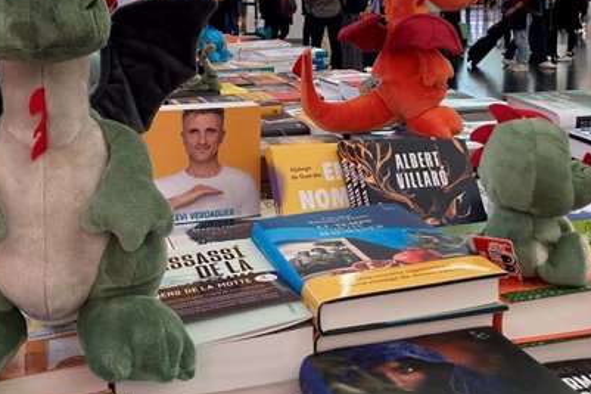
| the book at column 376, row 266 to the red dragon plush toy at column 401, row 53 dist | 607 mm |
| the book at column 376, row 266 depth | 650 mm |
